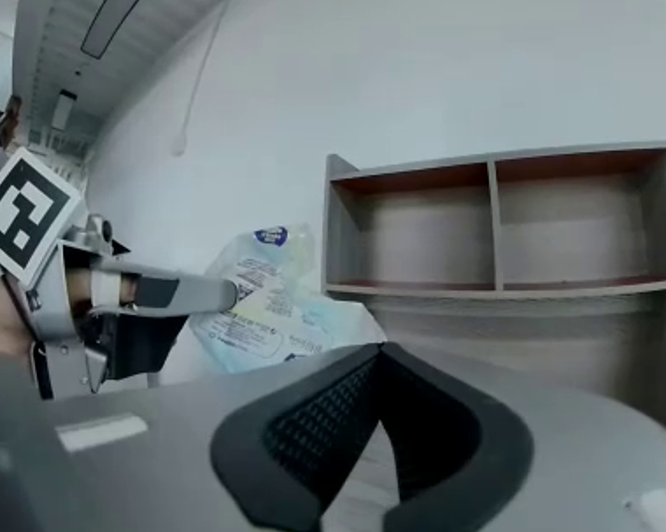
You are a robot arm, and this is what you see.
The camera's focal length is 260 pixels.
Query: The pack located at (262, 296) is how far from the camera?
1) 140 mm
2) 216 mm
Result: 2) 216 mm
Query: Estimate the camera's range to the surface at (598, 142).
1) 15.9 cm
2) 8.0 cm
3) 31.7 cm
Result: 3) 31.7 cm
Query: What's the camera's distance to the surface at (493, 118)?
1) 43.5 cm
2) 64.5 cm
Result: 1) 43.5 cm
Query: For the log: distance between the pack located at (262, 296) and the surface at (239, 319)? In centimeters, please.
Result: 2.5 cm
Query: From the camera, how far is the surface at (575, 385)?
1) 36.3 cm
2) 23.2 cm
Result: 1) 36.3 cm
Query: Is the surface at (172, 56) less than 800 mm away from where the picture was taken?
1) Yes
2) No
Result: 2) No
